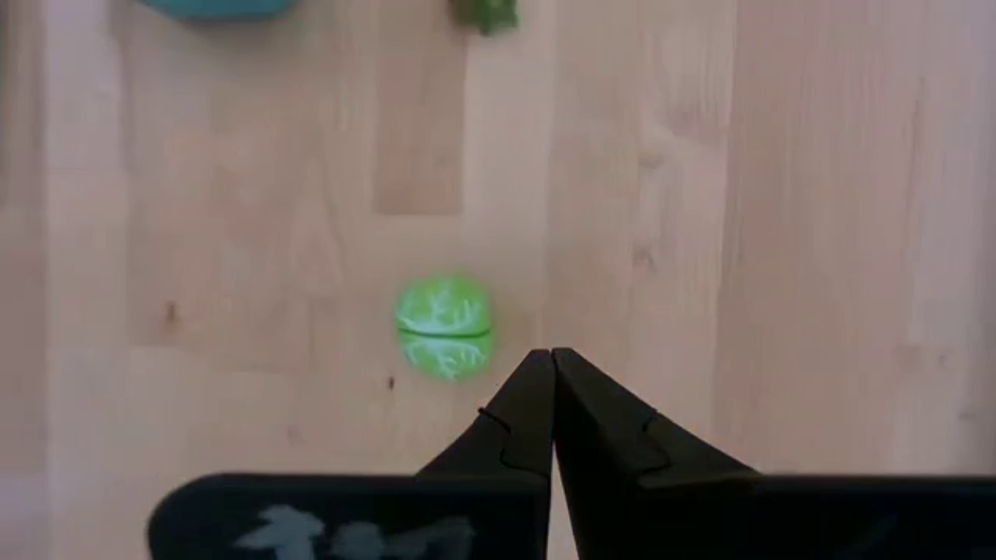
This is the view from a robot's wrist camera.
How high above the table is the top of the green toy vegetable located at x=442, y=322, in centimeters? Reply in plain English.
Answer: Its top is 3.9 centimeters up.
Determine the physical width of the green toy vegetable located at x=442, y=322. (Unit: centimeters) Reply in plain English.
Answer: Looks like 4.5 centimeters.
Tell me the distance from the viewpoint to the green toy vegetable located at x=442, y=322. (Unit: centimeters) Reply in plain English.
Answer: About 23.9 centimeters.
